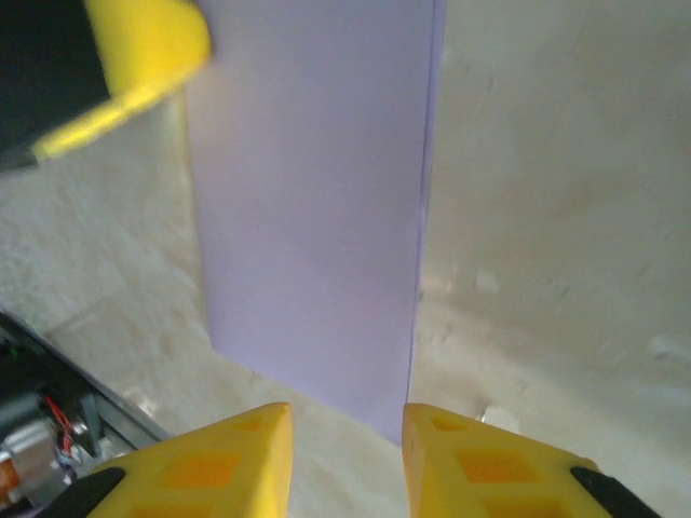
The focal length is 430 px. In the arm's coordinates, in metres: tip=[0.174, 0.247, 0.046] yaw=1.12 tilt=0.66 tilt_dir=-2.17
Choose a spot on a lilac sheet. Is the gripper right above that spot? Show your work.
Lilac sheet: pixel (310, 108)
Going straight down, the gripper lands at: (428, 350)
Gap right in the picture ≈ -0.042 m
Gap up in the picture ≈ 0.065 m
Picture right, in the arm's axes = (cos(yaw), sin(yaw)) = (cos(1.12), sin(1.12)) = (0.436, 0.900)
Picture up, in the arm's axes = (-sin(yaw), cos(yaw)) = (-0.900, 0.436)
Move = gap right × picture right + gap up × picture up = -0.042 × (0.436, 0.900) + 0.065 × (-0.900, 0.436) = (-0.077, -0.009) m
Target = tip + move = (0.174, 0.247) + (-0.077, -0.009) = (0.097, 0.238) m
Distance to move = √((-0.077)² + (-0.009)²) = 0.078 m
Lined up (within 0.02 m)? 0.078 ≥ 0.02, so no
